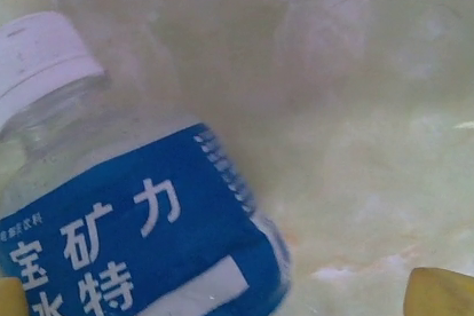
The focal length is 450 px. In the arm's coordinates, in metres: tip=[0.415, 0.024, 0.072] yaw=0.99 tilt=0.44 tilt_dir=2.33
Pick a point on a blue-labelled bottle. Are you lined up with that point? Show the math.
Blue-labelled bottle: pixel (149, 260)
Spot straight below the gripper: (215, 295)
Offset right in the image ≈ -0.013 m
Offset up in the image ≈ 0.009 m
Image right, in the arm's axes = (cos(yaw), sin(yaw)) = (cos(0.99), sin(0.99)) = (0.549, 0.836)
Image up, in the arm's axes = (-sin(yaw), cos(yaw)) = (-0.836, 0.549)
Move = offset right * image right + offset up * image up = -0.013 * (0.549, 0.836) + 0.009 * (-0.836, 0.549) = (-0.015, -0.006) m
Target = tip + move = (0.415, 0.024) + (-0.015, -0.006) = (0.400, 0.018) m
Distance to move = sqrt((-0.015)^2 + (-0.006)^2) = 0.016 m
Lined up (within 0.02 m)? 0.016 < 0.02, so yes
